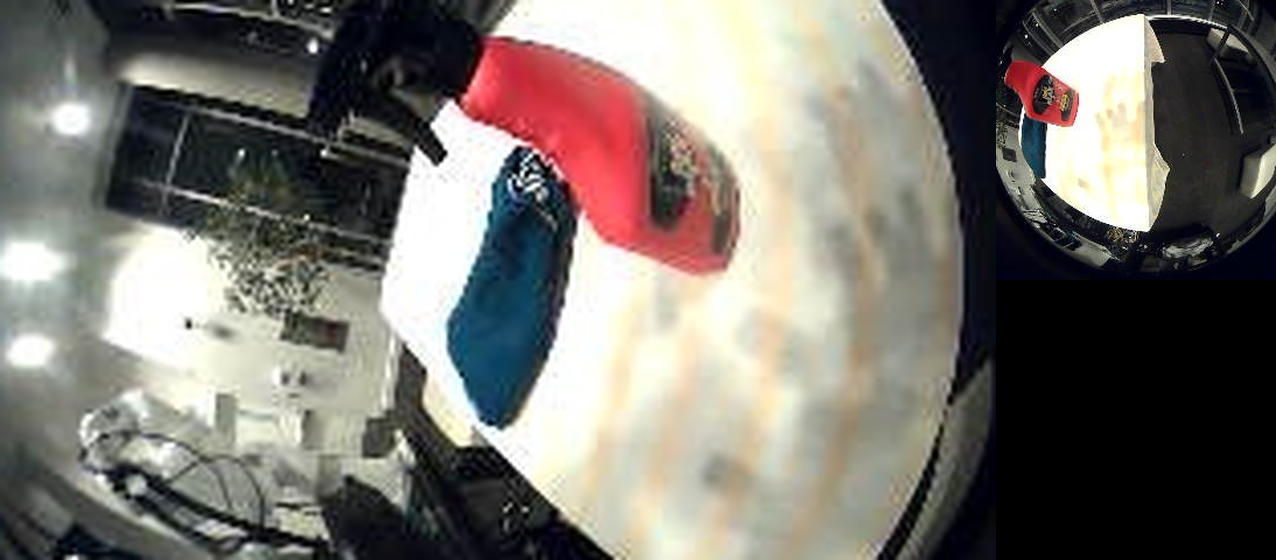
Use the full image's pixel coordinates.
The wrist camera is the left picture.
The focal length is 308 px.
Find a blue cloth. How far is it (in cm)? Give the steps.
Position in the image: (510, 314)
Endpoints: (471, 274), (559, 305)
Size in pixels = √((559 − 471)² + (305 − 274)²) = 93 px
Real size ≈ 10.9 cm
Depth = focal length × real size ÷ size in pixels = 308 × 10.9 ÷ 93 = 36.1 cm
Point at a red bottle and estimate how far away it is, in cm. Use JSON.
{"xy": [616, 152], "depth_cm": 13.7}
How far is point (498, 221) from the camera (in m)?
0.344
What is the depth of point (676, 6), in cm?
26.4
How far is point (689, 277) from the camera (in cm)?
21.7
